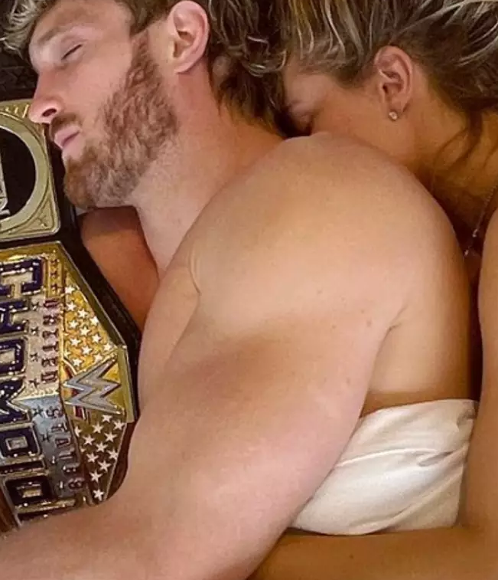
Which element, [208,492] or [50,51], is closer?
[208,492]

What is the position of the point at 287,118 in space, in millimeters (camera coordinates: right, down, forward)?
(43, -193, 1248)

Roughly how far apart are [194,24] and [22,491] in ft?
1.69

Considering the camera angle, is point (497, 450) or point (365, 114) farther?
point (365, 114)

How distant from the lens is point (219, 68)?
1214 millimetres

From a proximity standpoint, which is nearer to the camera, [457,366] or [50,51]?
[457,366]

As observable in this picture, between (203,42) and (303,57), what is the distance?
117 mm

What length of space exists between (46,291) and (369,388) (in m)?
0.38

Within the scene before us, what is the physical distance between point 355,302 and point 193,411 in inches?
6.3

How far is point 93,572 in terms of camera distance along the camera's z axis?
2.95 ft

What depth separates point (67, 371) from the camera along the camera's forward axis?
44.2 inches

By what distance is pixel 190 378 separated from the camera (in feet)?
3.02

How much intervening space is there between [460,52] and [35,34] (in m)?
0.46

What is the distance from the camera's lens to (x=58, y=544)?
3.06ft

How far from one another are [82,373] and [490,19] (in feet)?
1.85

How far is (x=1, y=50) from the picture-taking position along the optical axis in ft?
4.03

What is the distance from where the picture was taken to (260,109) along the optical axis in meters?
1.22

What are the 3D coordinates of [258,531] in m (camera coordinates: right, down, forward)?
(0.01, 0.19, 0.89)

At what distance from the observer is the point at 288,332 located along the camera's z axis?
2.96ft

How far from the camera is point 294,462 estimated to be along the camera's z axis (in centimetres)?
88

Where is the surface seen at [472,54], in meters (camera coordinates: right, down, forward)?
(0.24, -0.25, 1.17)
